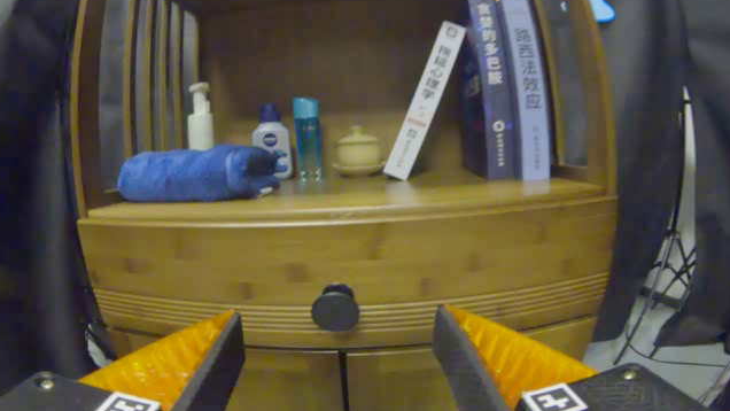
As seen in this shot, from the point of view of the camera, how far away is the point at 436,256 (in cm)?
31.1

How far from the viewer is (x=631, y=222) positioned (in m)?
0.808

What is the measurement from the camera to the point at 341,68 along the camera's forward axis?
0.621 m

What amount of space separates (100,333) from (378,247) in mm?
813

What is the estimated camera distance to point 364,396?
0.335m

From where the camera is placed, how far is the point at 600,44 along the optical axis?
27.8 centimetres

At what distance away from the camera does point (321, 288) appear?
0.315 m

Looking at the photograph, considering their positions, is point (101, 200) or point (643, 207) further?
point (643, 207)

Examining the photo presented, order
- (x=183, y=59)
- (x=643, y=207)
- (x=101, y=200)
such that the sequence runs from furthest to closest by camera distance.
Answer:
1. (x=643, y=207)
2. (x=183, y=59)
3. (x=101, y=200)

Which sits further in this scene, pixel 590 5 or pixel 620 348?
pixel 620 348

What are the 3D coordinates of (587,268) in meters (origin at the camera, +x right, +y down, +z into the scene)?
(0.216, 0.074, 0.317)

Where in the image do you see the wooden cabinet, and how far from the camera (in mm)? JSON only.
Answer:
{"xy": [348, 261], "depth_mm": 310}

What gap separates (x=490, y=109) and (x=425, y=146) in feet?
0.718

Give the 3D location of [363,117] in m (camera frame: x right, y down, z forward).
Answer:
(-0.002, -0.174, 0.638)

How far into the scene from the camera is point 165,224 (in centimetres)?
30.4

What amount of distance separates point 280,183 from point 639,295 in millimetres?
1173

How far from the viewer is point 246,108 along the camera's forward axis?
2.069 feet

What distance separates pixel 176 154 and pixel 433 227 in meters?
0.286
